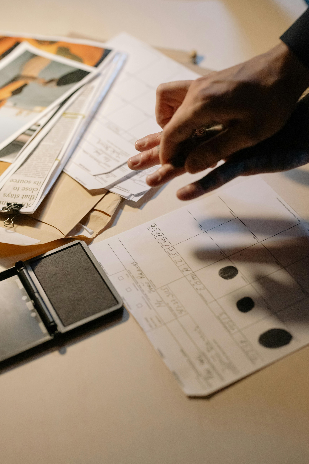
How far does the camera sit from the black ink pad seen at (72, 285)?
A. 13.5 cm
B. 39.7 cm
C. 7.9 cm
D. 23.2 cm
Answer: B
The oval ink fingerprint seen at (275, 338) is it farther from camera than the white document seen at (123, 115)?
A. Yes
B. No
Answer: B
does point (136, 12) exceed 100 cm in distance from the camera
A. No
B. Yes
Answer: A
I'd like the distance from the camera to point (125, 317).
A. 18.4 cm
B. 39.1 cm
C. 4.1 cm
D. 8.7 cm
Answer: B
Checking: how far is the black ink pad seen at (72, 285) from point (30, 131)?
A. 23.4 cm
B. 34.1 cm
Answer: A
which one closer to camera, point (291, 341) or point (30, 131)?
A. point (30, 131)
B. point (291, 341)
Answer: B
